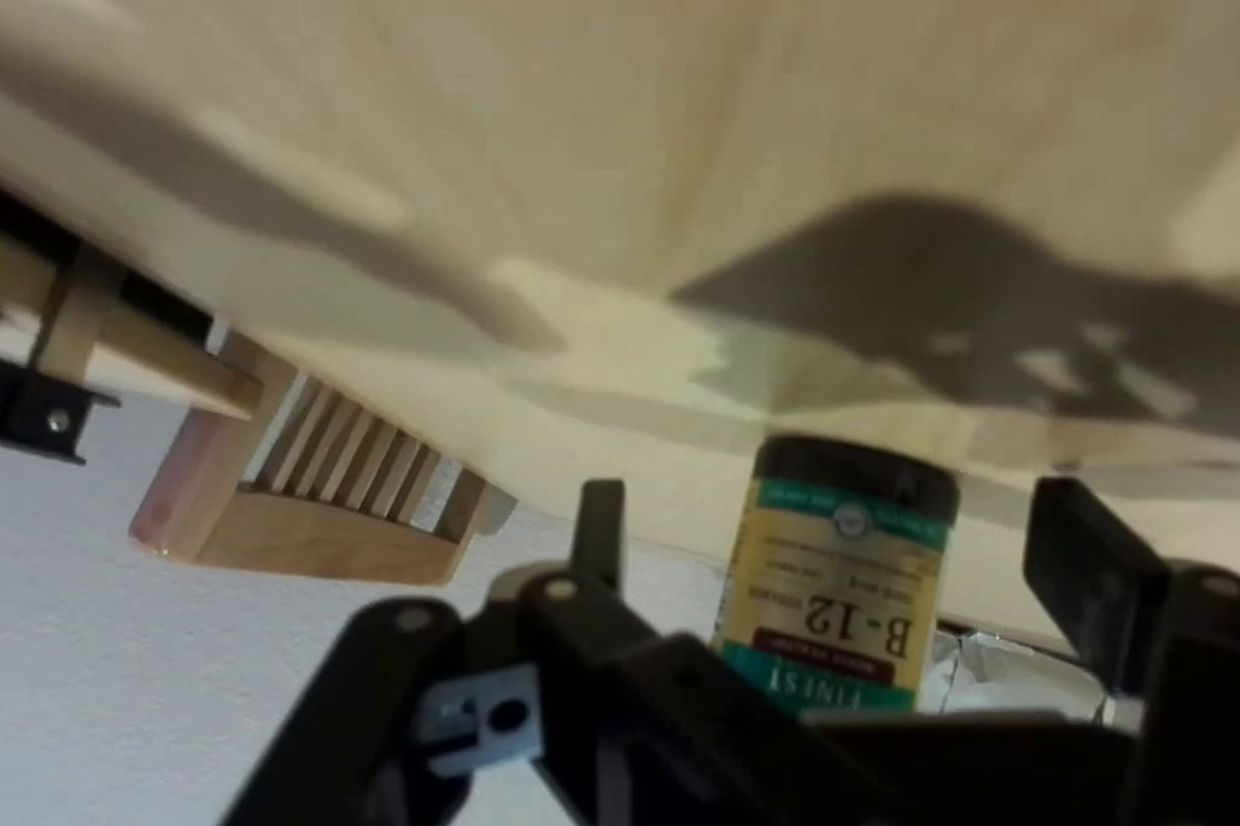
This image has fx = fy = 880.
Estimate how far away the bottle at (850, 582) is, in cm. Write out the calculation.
True size ≈ 4.7 cm
Edge pixels: (730, 557), (937, 601)
Size in the image = √((937 − 730)² + (601 − 557)²) = 212 px
Distance = focal length × true size / size in the image = 880 × 4.7 / 212 = 19.5 cm
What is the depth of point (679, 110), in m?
0.08
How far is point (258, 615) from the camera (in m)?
0.92
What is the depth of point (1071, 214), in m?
0.08
